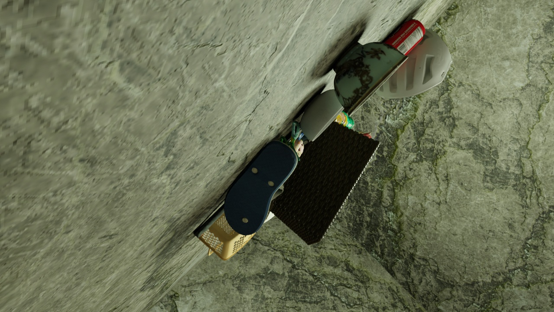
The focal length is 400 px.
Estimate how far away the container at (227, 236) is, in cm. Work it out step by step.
Opposite edges: (198, 238), (254, 234)
Actual size ≈ 17.6 cm
Size in pixels = √((254 - 198)² + (238 - 234)²) = 56 px
Distance from the camera = focal length · actual size / size in pixels = 400 · 17.6 / 56 = 125.7 cm
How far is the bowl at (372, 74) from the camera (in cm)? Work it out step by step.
Opposite edges: (400, 52), (344, 110)
Actual size ≈ 16.2 cm
Size in pixels = √((400 - 344)² + (110 - 52)²) = 81 px
Distance from the camera = focal length · actual size / size in pixels = 400 · 16.2 / 81 = 80.0 cm
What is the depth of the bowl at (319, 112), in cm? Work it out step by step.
Opposite edges: (336, 95), (302, 131)
Actual size ≈ 11.7 cm
Size in pixels = √((336 - 302)² + (131 - 95)²) = 50 px
Distance from the camera = focal length · actual size / size in pixels = 400 · 11.7 / 50 = 93.6 cm
